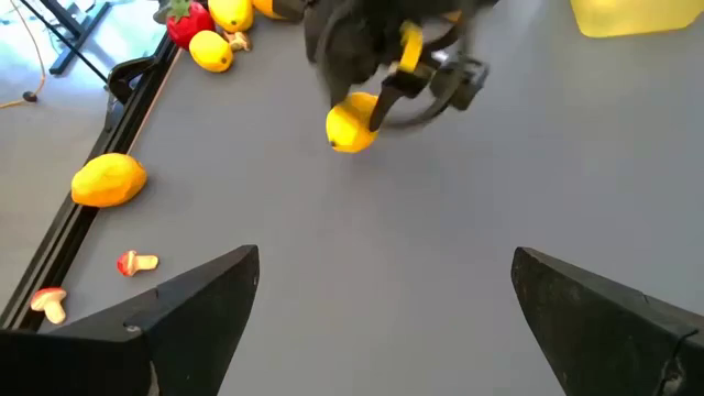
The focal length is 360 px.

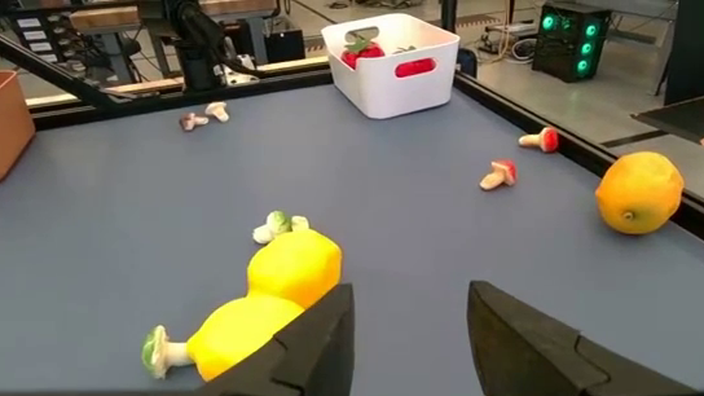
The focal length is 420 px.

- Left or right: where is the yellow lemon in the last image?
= right
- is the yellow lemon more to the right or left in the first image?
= left
